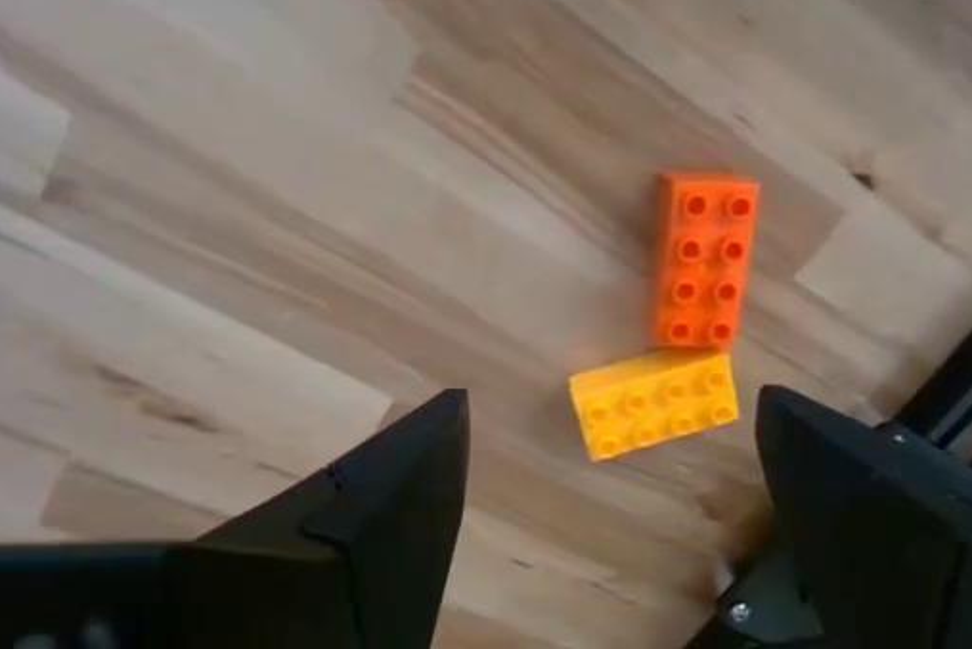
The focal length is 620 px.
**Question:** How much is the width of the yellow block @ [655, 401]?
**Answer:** 36 millimeters or so.

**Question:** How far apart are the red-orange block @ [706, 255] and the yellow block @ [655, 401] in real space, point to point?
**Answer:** Roughly 62 millimeters in a straight line.

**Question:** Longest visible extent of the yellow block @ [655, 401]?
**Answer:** close to 64 millimeters

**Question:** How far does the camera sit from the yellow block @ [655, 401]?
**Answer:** Looks like 248 millimeters.

